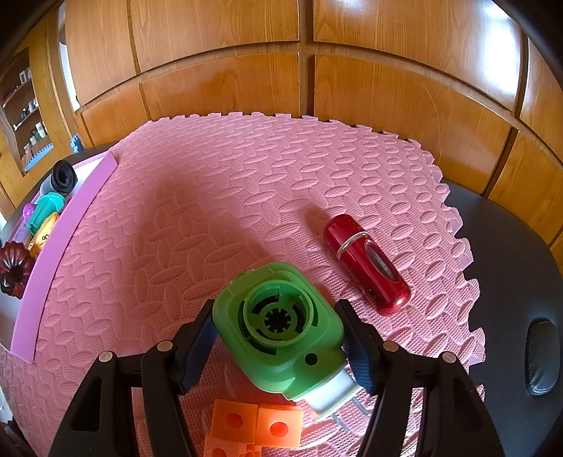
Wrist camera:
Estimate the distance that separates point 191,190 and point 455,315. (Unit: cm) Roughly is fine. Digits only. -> 25
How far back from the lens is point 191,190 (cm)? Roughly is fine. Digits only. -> 20
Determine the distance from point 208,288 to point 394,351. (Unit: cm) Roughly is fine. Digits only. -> 11
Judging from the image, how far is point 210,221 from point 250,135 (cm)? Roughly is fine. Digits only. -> 17
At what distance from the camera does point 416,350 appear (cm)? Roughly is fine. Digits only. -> 10
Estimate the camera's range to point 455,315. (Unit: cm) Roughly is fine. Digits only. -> 11
